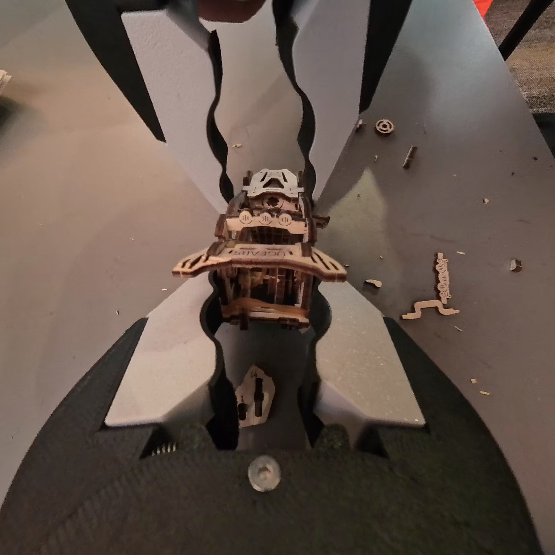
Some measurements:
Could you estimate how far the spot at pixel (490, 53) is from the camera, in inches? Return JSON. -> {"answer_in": 9.4}
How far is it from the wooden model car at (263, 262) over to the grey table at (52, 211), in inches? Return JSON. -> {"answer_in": 6.8}
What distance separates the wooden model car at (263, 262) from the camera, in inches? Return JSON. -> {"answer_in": 3.7}
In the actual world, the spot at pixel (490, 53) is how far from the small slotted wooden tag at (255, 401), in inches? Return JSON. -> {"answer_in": 13.0}
